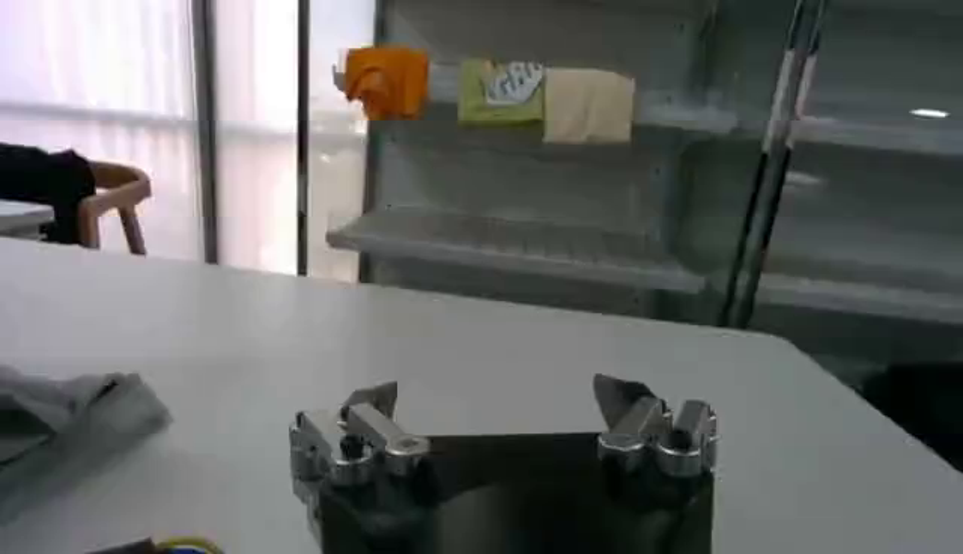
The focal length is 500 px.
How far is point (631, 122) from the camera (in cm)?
108.4
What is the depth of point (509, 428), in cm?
37.2
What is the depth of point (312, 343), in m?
0.47
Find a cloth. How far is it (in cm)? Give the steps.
Location: (590, 95)
Edges: (547, 105), (633, 109)
Span in the image = √((633 - 547)² + (109 - 105)²) = 86 px
True span ≈ 18.5 cm
Distance = focal length · true span / span in the image = 500 · 18.5 / 86 = 107.6 cm
